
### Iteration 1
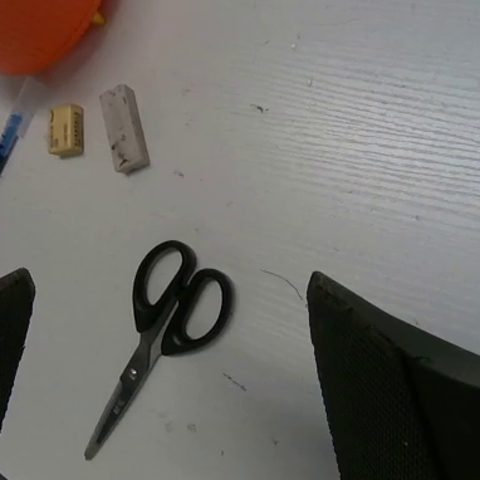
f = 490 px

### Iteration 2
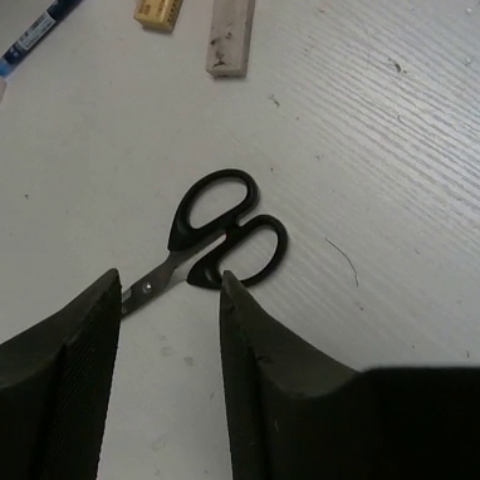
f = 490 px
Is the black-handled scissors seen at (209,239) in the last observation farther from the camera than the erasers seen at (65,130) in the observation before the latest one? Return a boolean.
false
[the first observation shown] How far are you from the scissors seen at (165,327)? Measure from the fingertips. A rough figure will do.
153mm
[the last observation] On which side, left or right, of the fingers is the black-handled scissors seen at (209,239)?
right
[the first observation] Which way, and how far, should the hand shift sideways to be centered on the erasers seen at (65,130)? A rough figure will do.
79mm left
